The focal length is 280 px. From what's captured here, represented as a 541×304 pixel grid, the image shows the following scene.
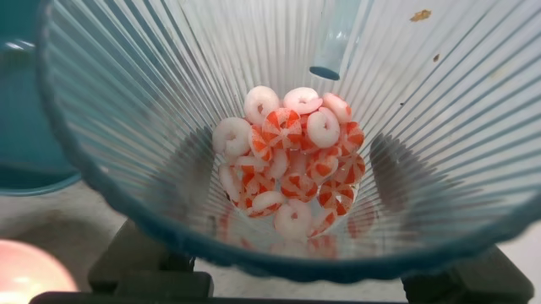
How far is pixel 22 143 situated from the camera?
0.949 ft

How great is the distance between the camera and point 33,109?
306 millimetres

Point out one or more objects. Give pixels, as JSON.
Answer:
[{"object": "cup", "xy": [439, 127]}]

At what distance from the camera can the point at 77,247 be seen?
0.942 ft

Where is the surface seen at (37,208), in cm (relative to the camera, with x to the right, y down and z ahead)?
(-24.2, 5.6, 28.5)

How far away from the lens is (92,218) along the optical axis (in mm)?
299

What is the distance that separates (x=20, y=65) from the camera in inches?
12.36

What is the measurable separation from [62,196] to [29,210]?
0.030 meters

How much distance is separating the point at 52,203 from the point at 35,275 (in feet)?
0.259

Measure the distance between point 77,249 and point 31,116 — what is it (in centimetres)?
15.6

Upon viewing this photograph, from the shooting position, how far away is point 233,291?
32.6 cm

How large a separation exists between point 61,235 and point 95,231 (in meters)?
0.031

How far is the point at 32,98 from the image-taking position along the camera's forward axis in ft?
1.013

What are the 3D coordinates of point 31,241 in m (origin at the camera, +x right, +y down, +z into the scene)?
(-0.240, 0.088, 0.275)

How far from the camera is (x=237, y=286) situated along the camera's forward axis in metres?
0.329
